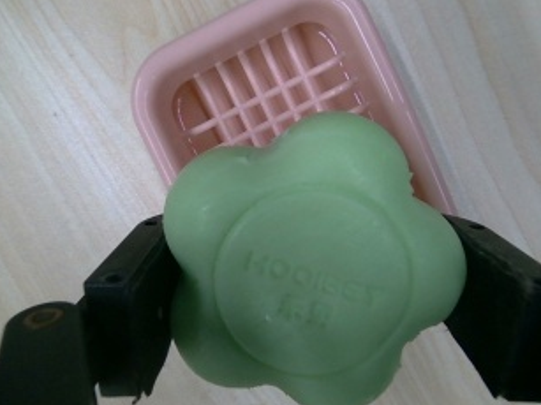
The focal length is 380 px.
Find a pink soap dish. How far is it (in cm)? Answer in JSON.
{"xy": [284, 62], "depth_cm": 14.0}
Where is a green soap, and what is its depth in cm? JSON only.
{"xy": [319, 257], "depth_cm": 6.8}
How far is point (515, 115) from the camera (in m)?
0.153
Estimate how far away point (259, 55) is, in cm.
13.8
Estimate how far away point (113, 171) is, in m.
0.166
